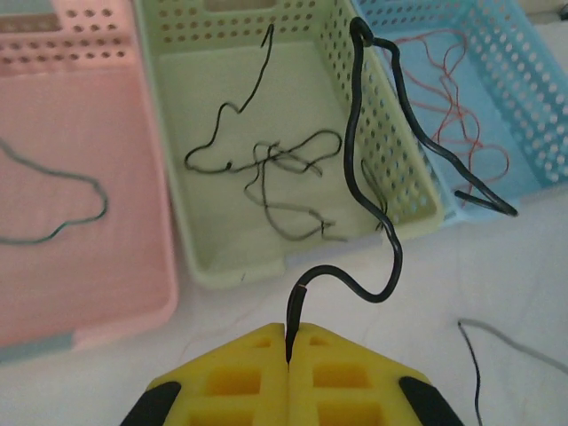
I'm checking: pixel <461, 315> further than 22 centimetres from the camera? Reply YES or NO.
YES
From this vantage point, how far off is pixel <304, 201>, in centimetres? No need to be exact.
36
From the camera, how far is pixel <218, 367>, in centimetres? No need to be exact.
7
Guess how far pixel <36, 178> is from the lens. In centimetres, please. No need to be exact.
32
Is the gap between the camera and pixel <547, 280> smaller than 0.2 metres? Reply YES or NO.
NO
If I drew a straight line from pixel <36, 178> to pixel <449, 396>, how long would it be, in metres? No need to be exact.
0.43
